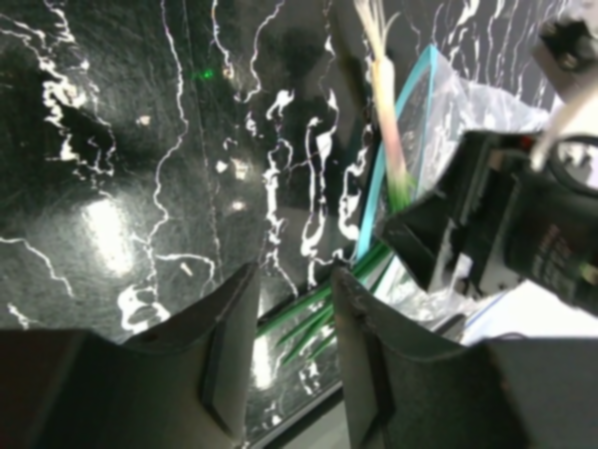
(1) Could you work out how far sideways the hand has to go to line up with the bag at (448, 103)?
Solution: right 0.138 meters
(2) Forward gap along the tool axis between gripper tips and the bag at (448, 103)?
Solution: 0.223 meters
